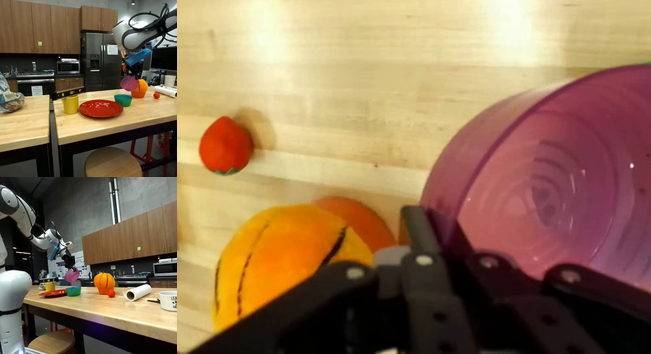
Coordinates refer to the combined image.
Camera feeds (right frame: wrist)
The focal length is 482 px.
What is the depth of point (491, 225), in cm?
20.7
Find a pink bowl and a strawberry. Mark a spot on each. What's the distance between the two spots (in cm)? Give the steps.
Pink bowl: at (546, 182), depth ≈ 20.7 cm
Strawberry: at (226, 145), depth ≈ 40.4 cm
Gap in the image plane ≈ 18.8 cm
Depth gap = 40.4 - 20.7 = 19.7 cm
Total distance = sqrt(gap in the image plane^2 + depth gap^2) = sqrt(18.8^2 + 19.7^2) = 27.2 cm
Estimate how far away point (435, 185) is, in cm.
16.9
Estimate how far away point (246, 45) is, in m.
0.386
